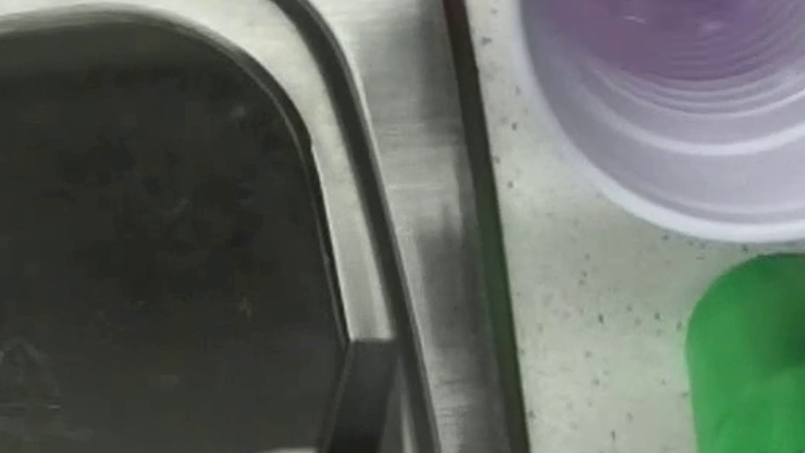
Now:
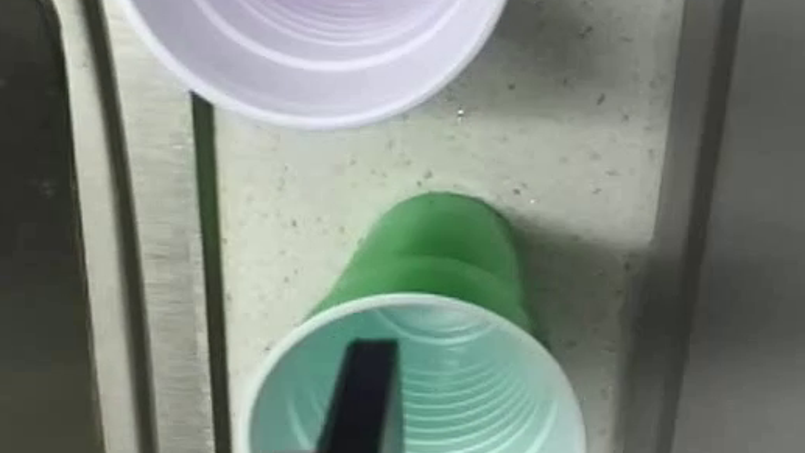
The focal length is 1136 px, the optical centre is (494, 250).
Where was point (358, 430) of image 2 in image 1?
on the gripper
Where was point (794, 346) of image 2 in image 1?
out of view
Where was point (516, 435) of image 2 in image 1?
out of view
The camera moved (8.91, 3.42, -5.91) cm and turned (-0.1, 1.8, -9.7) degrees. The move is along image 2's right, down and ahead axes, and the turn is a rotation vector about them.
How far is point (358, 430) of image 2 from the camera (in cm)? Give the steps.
Match in image 1: it moves with the camera, so can't triangulate
Depth by eye ≈ 13.2 cm
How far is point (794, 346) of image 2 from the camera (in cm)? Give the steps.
Match in image 1: out of view, so can't triangulate
Depth by eye ≈ 41.7 cm
